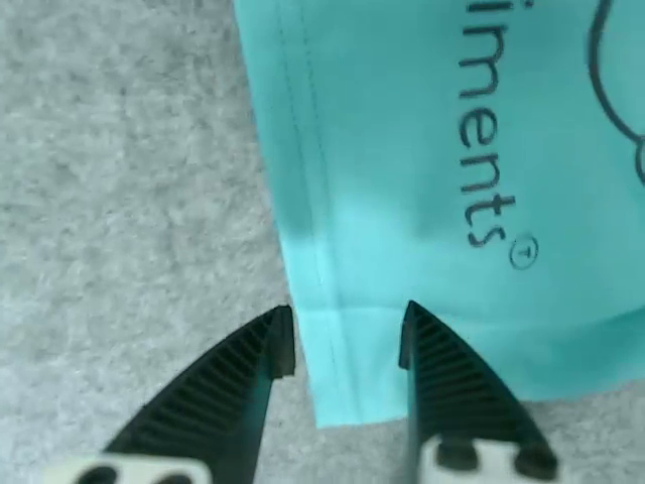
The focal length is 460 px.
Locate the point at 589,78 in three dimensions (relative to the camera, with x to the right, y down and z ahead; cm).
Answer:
(8.8, -5.1, 14.7)

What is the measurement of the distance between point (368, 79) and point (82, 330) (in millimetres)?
141

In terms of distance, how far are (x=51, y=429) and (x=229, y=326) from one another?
103mm

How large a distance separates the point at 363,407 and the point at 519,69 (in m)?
0.136

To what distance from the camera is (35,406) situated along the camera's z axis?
0.202m

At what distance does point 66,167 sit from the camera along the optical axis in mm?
149

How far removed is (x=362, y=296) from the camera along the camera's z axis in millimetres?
169

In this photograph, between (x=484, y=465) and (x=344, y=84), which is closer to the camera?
(x=484, y=465)

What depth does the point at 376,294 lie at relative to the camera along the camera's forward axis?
0.169 meters

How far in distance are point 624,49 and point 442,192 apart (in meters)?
0.069

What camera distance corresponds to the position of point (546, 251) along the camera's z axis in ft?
0.559

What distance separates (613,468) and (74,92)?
0.329 m

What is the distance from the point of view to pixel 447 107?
148mm

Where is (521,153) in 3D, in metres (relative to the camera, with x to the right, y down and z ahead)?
(0.070, -0.029, 0.156)

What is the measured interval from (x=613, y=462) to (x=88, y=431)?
0.930ft

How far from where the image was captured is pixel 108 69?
0.448 feet

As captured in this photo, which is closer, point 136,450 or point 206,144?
point 136,450

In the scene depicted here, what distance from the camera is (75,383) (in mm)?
195

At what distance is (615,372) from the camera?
7.10 inches

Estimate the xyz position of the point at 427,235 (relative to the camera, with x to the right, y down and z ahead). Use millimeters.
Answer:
(40, -1, 163)

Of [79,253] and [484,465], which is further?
[79,253]
